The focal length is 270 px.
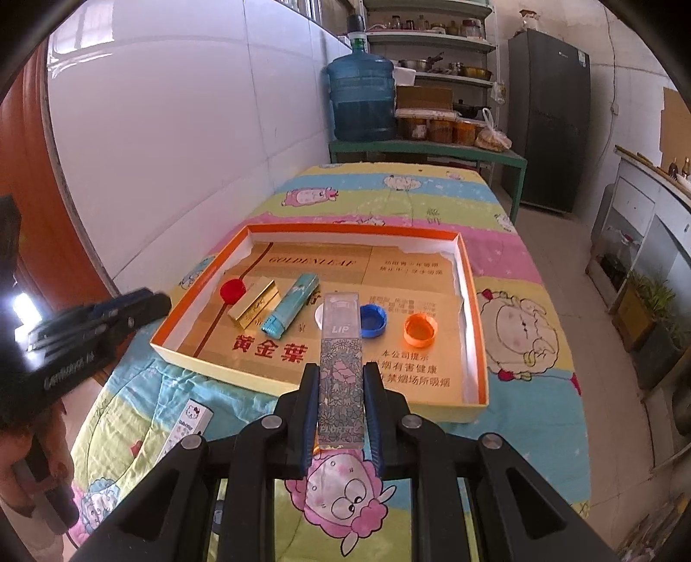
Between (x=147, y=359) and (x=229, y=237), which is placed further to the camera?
(x=229, y=237)

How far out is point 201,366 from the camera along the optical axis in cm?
20.2

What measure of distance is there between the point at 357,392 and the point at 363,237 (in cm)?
26.3

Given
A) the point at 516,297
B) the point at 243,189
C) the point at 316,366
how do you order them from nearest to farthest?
the point at 316,366
the point at 516,297
the point at 243,189

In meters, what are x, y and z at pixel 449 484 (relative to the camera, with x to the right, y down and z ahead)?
(0.026, 0.045, 0.050)

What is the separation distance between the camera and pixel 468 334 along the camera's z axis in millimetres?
220

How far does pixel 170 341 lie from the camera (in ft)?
0.779

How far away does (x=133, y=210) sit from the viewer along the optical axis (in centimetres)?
24.3

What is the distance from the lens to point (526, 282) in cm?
27.6

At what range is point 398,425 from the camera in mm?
77

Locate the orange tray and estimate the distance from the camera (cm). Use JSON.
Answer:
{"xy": [473, 303], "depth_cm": 22.1}

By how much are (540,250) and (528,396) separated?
4.861 ft

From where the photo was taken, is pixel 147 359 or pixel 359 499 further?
pixel 147 359

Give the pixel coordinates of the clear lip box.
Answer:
(340, 359)

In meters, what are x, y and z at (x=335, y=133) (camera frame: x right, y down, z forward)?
(-0.031, -0.711, 0.955)

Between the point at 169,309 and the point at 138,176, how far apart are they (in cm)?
23.1

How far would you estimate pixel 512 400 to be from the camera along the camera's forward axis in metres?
0.177

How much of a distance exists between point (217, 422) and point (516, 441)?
0.242m

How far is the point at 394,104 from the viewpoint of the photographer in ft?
2.804
